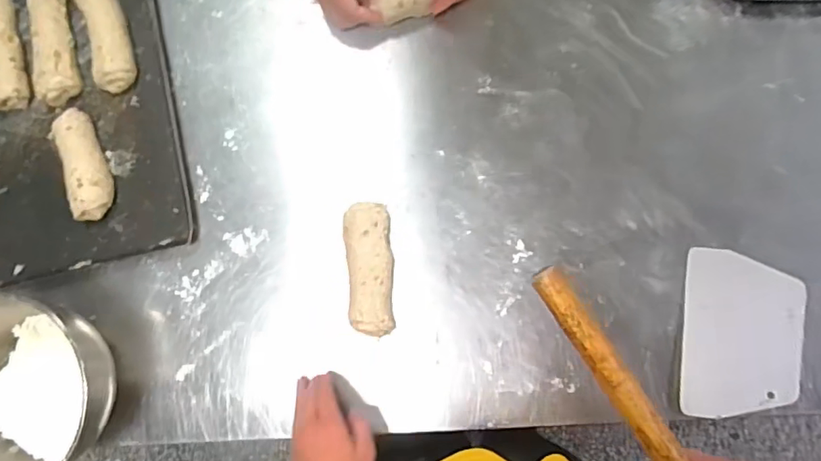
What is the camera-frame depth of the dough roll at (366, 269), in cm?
66.0
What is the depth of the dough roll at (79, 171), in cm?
70.2
